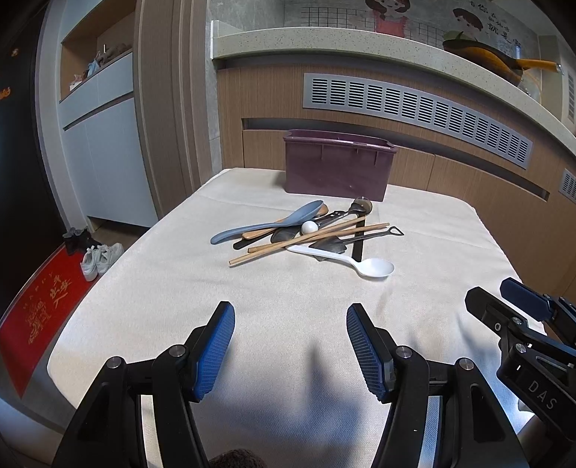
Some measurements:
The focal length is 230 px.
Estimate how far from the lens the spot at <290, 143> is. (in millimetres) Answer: ~351 millimeters
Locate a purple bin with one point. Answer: <337, 168>
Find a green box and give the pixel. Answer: no green box visible
